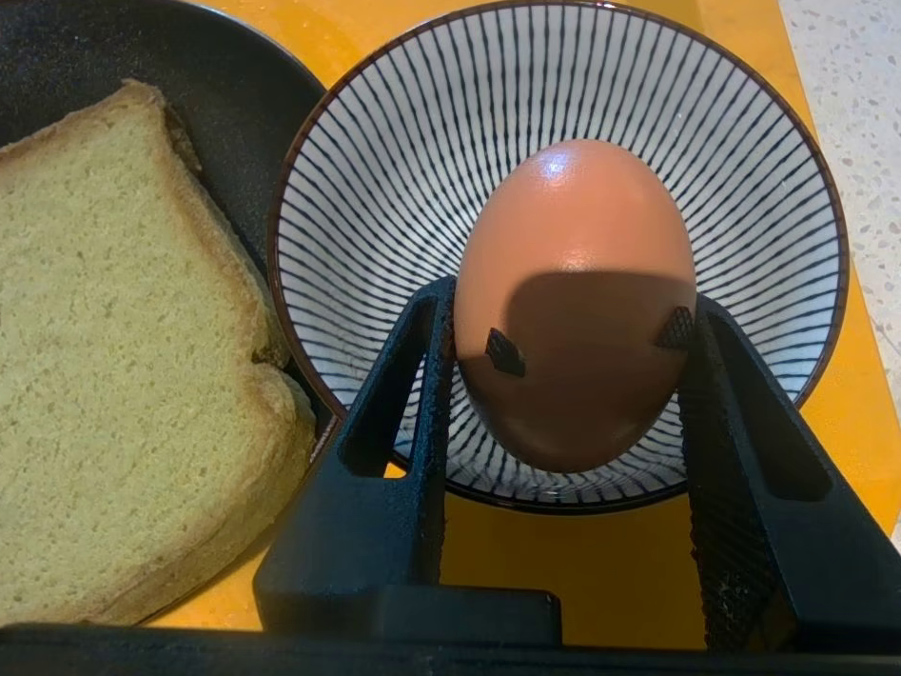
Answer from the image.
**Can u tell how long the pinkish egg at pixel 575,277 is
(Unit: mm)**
approx. 60 millimeters

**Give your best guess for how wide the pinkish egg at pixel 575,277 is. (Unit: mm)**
approx. 36 millimeters

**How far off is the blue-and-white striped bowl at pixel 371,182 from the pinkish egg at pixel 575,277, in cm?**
approx. 7.5 centimeters

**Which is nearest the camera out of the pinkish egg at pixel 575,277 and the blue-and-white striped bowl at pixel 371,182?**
the pinkish egg

